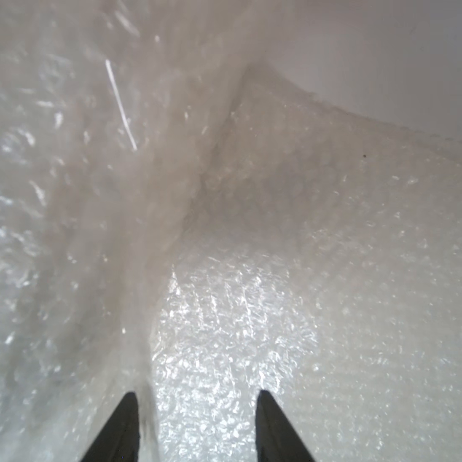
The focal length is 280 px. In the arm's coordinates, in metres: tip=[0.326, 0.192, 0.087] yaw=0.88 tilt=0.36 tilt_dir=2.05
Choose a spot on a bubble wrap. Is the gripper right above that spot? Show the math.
Bubble wrap: pixel (379, 280)
Going straight down, the gripper lands at: (176, 322)
Error right in the image ≈ 0.128 m
Error up in the image ≈ 0.021 m
Image right, in the arm's axes = (cos(yaw), sin(yaw)) = (cos(0.88), sin(0.88)) = (0.637, 0.771)
Image up, in the arm's axes = (-sin(yaw), cos(yaw)) = (-0.771, 0.637)
Move = error right · image right + error up · image up = 0.128 · (0.637, 0.771) + 0.021 · (-0.771, 0.637) = (0.065, 0.112) m
Target = tip + move = (0.326, 0.192) + (0.065, 0.112) = (0.391, 0.304) m
Length of the move = √(0.065² + 0.112²) = 0.129 m
Lined up (within 0.02 m)? 0.129 ≥ 0.02, so no
